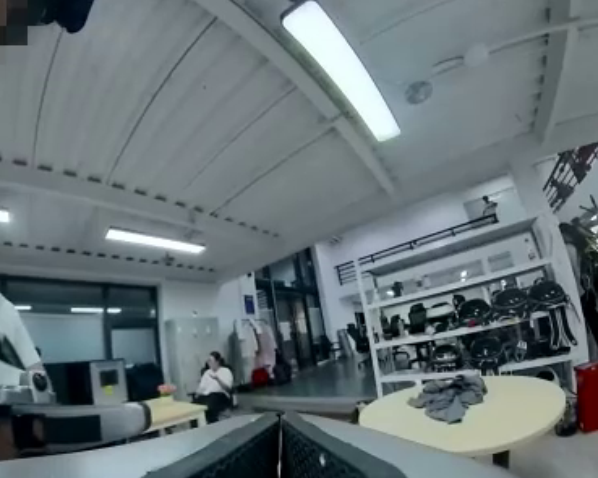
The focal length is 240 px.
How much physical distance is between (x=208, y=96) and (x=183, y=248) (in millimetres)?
1859

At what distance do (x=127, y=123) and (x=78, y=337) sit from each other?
334.7cm

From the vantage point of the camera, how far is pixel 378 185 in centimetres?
312.5

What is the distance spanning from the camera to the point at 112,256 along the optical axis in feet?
10.956

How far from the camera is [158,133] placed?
5.801 ft

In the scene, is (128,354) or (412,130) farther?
(128,354)

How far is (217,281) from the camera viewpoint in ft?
15.838

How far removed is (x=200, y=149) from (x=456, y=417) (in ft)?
8.191

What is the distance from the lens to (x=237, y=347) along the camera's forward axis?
447.4 cm

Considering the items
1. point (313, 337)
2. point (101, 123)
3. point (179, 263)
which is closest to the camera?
point (101, 123)

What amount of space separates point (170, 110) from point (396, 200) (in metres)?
2.641

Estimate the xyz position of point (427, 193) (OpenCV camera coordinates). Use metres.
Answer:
(1.572, -0.602, 2.933)

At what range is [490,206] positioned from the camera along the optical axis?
22.385 feet

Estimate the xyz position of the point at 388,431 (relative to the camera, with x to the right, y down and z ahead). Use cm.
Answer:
(39.2, 77.0, 78.1)

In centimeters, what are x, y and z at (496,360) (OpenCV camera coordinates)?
(172.4, 93.1, 161.4)

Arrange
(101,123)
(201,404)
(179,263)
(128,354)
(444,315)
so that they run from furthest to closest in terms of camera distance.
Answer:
(179,263) > (128,354) > (201,404) > (444,315) > (101,123)

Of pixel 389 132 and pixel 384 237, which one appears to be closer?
pixel 389 132

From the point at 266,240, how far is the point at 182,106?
236.2 centimetres

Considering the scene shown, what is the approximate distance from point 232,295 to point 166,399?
3.434m

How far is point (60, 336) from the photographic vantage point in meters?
2.516

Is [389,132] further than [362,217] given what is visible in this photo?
No

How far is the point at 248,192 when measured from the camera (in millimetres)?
2766

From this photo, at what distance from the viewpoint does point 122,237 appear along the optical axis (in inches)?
88.36
